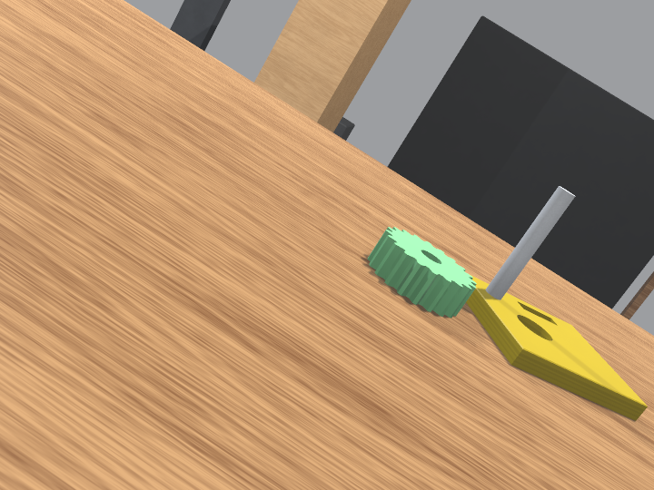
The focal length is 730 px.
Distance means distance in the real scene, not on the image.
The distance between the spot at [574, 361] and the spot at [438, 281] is 8.8 centimeters.
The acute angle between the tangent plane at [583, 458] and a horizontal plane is 0°.
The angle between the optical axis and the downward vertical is 74°.
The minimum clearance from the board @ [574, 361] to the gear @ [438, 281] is 1.5 centimeters.
